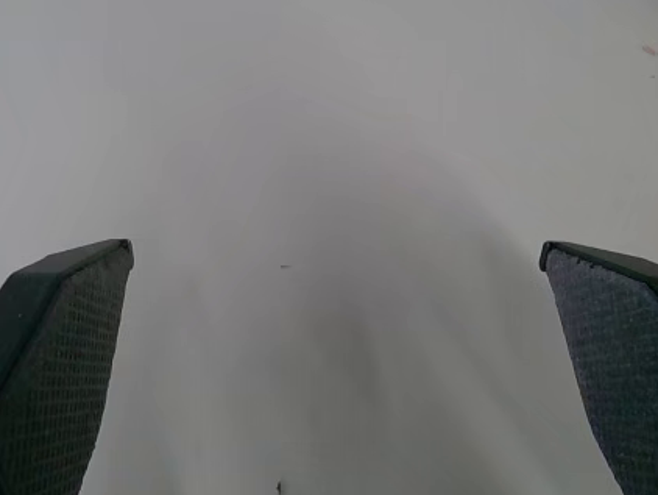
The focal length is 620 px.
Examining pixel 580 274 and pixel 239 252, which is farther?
pixel 239 252

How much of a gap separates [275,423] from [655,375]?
0.238 feet

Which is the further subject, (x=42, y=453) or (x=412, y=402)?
(x=412, y=402)

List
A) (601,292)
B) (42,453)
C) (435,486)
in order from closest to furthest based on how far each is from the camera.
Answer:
(42,453) < (601,292) < (435,486)

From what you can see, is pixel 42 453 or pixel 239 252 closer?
pixel 42 453

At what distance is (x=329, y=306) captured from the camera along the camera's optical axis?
140mm

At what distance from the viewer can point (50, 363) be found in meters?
0.068

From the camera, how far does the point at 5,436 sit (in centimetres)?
5.9

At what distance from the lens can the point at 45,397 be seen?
67mm

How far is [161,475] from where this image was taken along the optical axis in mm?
117

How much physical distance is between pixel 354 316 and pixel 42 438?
3.22 inches

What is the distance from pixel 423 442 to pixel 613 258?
5.3 centimetres

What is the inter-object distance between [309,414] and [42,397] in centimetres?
6.8

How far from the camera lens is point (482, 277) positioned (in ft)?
0.475

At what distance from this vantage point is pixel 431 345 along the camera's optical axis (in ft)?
0.445

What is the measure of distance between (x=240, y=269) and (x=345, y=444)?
0.151ft

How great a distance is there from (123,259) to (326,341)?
5.2 cm

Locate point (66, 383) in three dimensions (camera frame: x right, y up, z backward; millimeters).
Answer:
(-32, -16, -73)

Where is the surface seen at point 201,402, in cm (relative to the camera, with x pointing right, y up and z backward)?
(-2.6, -3.2, -12.6)

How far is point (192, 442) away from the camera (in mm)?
121

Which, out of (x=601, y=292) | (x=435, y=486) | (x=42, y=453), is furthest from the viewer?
(x=435, y=486)

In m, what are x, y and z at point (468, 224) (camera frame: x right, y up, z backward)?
(0.034, 0.006, -0.153)

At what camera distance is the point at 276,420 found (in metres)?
0.125
